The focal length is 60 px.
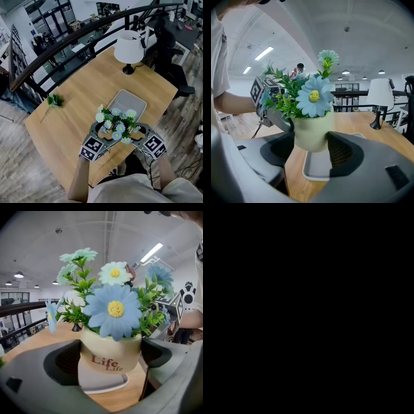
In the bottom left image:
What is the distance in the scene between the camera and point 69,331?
0.546 metres

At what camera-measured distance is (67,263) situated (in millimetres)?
2839

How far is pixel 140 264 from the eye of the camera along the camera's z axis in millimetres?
1845

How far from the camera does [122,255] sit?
2123 mm

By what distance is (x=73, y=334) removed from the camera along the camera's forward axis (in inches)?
19.81

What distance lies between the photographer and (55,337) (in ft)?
1.364
